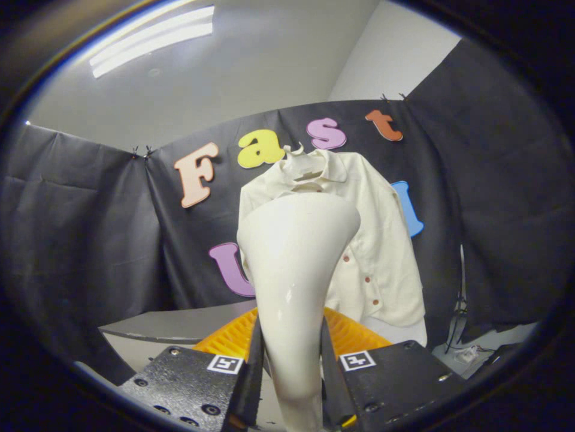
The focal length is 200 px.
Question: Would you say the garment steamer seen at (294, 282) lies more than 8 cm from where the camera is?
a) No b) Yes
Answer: b

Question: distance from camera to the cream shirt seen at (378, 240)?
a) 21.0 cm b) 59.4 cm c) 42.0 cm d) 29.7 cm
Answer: c

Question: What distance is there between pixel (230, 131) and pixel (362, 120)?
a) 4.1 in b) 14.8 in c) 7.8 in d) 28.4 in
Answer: d

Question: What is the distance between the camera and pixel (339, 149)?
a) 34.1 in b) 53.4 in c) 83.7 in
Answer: a

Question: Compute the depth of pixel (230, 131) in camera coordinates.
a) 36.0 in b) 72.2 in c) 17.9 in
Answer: a

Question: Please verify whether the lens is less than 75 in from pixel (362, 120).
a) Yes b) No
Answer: a

